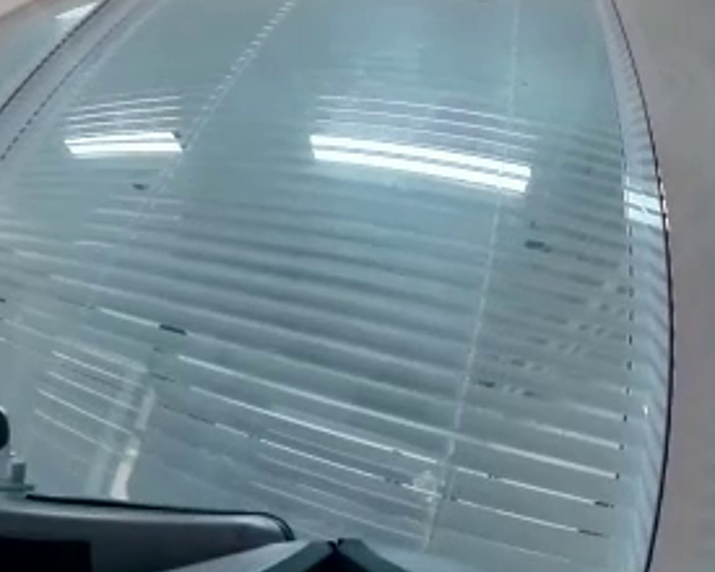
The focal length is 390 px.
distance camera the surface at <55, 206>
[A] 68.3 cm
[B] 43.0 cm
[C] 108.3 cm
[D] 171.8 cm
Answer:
B
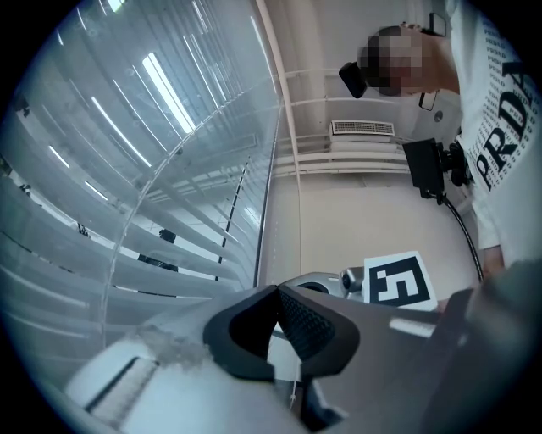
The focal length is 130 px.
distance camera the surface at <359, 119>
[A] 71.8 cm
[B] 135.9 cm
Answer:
B
